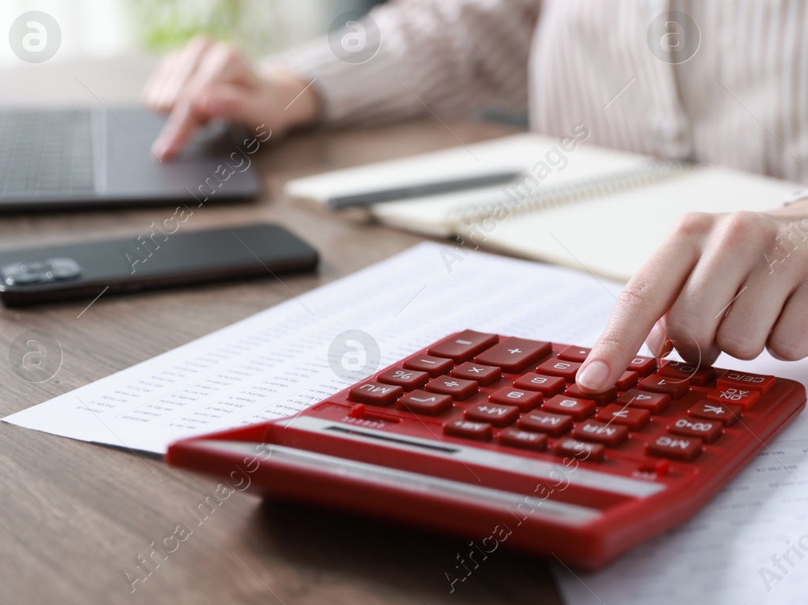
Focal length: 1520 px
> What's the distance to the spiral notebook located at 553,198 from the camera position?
~29.4 inches
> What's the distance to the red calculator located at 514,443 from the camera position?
~18.6 inches
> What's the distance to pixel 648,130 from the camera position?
~37.5 inches
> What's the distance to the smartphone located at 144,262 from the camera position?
~25.5 inches
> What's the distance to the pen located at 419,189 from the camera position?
~29.6 inches
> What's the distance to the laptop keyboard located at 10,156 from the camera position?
~31.6 inches
